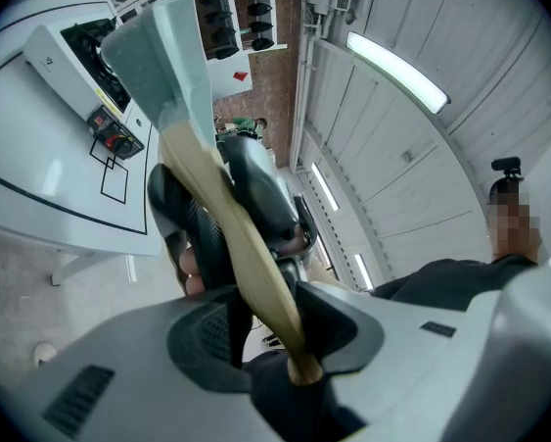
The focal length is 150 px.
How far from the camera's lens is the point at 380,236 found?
231.3 centimetres

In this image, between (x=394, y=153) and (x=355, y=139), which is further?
(x=355, y=139)

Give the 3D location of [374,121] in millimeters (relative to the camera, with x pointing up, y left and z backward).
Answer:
(1317, -1332, -1516)

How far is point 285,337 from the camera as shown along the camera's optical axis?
0.08m

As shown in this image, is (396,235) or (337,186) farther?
(337,186)

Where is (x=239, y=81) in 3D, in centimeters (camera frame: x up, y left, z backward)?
(178.8, 46.3, -142.2)

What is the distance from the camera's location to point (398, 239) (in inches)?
74.92

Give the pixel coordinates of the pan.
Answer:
(160, 51)

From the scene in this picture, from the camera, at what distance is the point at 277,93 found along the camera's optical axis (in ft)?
7.47

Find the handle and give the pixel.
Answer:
(242, 257)

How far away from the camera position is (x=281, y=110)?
270.4 centimetres

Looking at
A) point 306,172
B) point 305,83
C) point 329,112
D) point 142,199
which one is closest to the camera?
point 142,199

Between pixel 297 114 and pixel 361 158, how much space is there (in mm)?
1691

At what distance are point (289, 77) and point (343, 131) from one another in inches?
55.57

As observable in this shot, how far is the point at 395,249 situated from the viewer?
79.35 inches

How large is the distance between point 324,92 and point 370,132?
1.27 meters

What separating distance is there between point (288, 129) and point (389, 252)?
11.480 ft

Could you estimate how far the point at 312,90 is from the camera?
93.00 inches

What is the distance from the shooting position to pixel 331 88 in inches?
74.85
